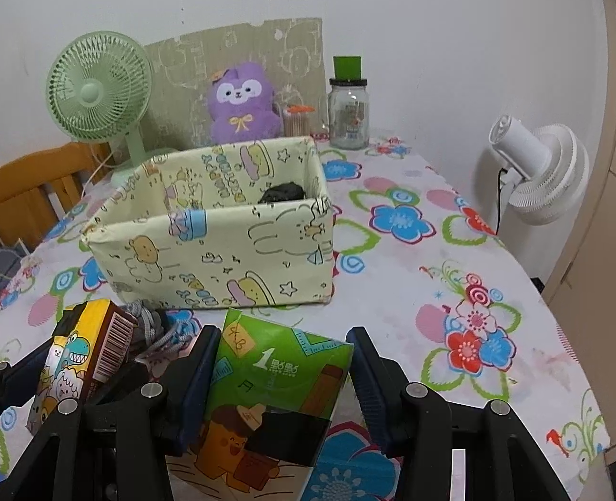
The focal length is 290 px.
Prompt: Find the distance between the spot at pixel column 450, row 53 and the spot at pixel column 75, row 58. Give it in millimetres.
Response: 797 mm

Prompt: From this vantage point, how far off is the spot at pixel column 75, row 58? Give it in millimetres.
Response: 294 mm

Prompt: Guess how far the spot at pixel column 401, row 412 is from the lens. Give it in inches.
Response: 2.8 in

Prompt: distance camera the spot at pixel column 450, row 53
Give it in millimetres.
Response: 542 mm

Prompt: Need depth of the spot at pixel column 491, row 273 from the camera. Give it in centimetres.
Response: 26.4 cm

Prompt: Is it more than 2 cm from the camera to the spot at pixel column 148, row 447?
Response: yes

